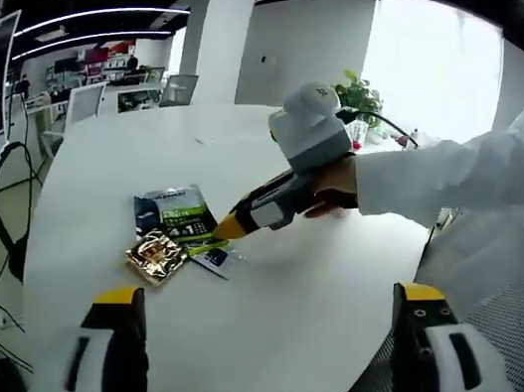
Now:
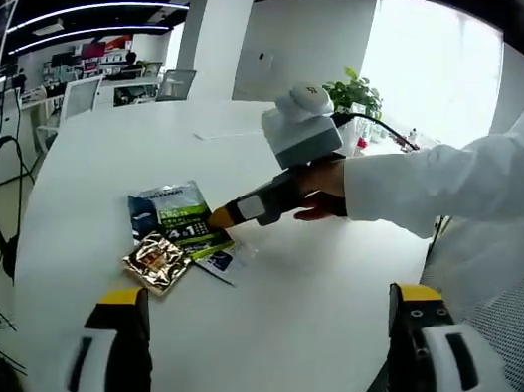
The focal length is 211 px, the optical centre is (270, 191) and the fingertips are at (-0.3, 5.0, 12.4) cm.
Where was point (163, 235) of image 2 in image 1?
[164, 232]
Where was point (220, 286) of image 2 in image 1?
[215, 280]
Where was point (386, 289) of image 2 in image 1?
[388, 287]
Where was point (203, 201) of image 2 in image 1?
[203, 203]
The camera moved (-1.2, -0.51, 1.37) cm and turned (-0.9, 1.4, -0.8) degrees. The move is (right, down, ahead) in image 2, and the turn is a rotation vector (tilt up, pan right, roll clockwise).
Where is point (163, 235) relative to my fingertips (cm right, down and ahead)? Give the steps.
In image 1: (164, 232)
Lens distortion: too large to triangulate
Depth by eye ≈ 23.0 cm
Right of the camera ≈ -13.1 cm
Down from the camera ≈ 5.4 cm
Offset = (right, down, depth) − fingertips = (-13.1, 5.4, 23.0) − (-0.3, 5.0, 12.4) = (-12.8, 0.4, 10.6) cm
Between the fingers? no
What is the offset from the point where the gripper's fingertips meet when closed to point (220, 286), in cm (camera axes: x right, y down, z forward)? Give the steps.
In image 1: (215, 280)
Lens distortion: too large to triangulate
Depth by eye ≈ 19.7 cm
Right of the camera ≈ -5.2 cm
Down from the camera ≈ 9.7 cm
Offset = (right, down, depth) − fingertips = (-5.2, 9.7, 19.7) − (-0.3, 5.0, 12.4) = (-4.9, 4.7, 7.3) cm
Between the fingers? no
